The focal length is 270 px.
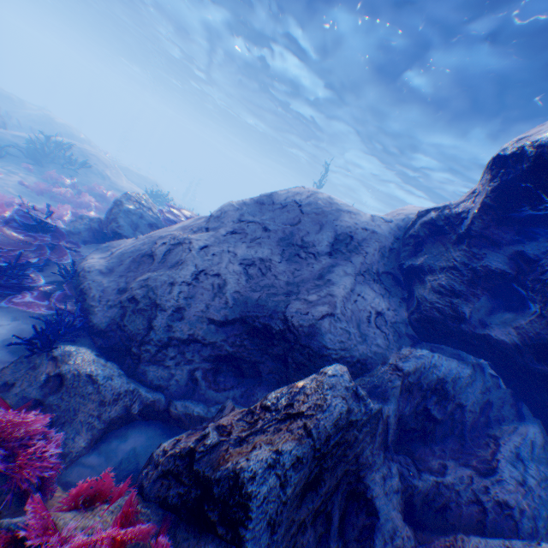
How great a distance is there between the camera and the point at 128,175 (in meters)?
23.1

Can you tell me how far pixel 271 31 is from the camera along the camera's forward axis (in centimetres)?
1307

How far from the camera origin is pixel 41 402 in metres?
3.35

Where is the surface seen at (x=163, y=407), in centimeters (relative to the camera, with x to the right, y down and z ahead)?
(-163, 195, 402)

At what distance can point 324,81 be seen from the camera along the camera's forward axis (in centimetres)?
1455

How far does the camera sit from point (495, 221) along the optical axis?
12.9 feet

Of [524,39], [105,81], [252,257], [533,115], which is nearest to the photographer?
[252,257]

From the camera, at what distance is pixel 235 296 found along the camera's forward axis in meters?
4.59

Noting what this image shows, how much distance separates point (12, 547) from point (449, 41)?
13473mm

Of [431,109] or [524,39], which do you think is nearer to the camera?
[524,39]

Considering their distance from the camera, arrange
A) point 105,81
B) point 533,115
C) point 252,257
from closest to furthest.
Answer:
point 252,257 → point 533,115 → point 105,81

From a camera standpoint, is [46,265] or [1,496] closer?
[1,496]

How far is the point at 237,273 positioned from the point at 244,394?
2012 millimetres

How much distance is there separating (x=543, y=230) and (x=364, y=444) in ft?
12.8

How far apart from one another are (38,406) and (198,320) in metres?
2.15

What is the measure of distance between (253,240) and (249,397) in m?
2.75

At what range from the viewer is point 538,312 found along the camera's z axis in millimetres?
3684

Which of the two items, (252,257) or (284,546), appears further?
(252,257)

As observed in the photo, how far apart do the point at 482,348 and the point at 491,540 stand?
2.32m

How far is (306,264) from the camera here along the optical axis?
4840 mm

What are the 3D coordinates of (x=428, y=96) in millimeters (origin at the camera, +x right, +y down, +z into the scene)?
(6355, -7305, 11266)

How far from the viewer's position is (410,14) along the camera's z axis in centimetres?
845

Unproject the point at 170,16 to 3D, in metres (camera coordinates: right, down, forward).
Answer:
(-6.59, -16.43, 17.50)
